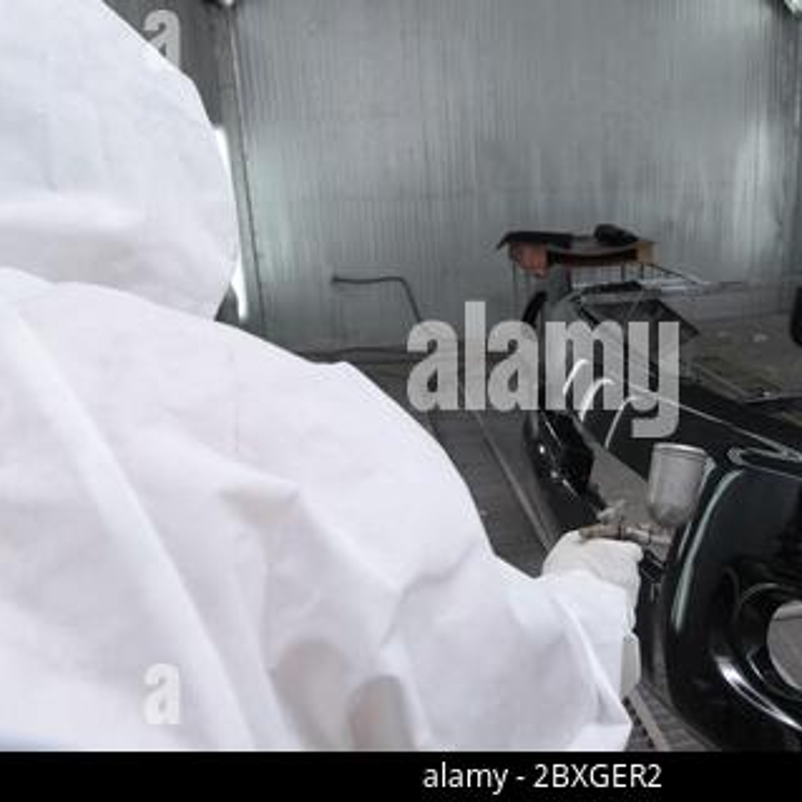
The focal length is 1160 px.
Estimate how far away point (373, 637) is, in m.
0.798
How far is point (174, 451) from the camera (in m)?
0.801
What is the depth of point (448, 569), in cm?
84.2
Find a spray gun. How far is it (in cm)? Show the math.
Pixel: (659, 499)
Endpoints: (619, 539), (705, 453)
Size in the image = √((705 − 619)² + (539 − 453)²) = 122 px
True size ≈ 14.0 cm
Depth = focal length × true size ÷ size in the image = 1160 × 14.0 ÷ 122 = 133.1 cm
